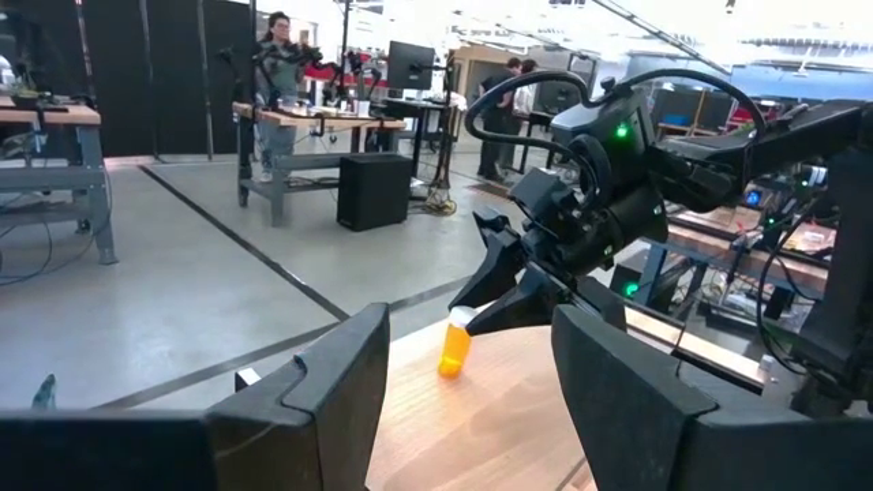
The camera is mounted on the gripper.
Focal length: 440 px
**Question:** What is the depth gap between the gripper fingertips and the bottle at x=456, y=348, along the approach direction only in inches?
**Answer:** approx. 9.1 inches

**Question:** Which one, up or down in the camera frame, makes the tool point straight at the bottle at x=456, y=348?
**Answer:** down

